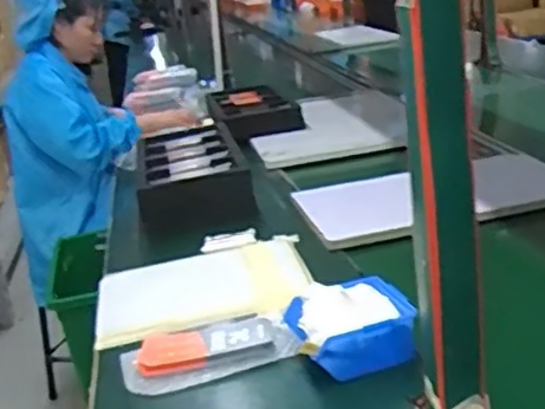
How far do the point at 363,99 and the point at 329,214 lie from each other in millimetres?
895

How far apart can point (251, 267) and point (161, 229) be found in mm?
307

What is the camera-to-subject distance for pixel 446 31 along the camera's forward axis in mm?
610

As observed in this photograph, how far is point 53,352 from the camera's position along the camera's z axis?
2.31 meters

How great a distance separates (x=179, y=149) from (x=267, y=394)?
3.162 feet

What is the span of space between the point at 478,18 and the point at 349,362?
2.02 meters

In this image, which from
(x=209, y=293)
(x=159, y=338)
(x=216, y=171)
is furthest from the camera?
(x=216, y=171)

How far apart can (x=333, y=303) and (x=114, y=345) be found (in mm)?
335

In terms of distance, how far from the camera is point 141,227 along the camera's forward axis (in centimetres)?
143.4

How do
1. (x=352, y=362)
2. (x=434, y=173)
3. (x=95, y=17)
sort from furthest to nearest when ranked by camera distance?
(x=95, y=17)
(x=352, y=362)
(x=434, y=173)

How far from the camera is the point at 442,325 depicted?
67.8 centimetres

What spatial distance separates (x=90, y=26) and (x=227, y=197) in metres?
0.90

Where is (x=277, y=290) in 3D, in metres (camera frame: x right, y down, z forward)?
(0.007, 0.126, 1.123)

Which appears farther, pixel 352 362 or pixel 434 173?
pixel 352 362

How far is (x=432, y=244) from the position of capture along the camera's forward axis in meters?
0.66

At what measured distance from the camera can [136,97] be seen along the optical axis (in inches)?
104.56

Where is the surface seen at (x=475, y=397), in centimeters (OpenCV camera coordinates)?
(18.8, 17.9, 69.7)

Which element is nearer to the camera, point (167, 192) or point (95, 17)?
point (167, 192)

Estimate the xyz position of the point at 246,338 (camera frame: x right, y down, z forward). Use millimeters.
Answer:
(-33, 169, 964)

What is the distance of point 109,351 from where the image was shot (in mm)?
1044

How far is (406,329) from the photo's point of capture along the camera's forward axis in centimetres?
86.0

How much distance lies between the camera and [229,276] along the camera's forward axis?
47.54 inches

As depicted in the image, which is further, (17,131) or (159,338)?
(17,131)
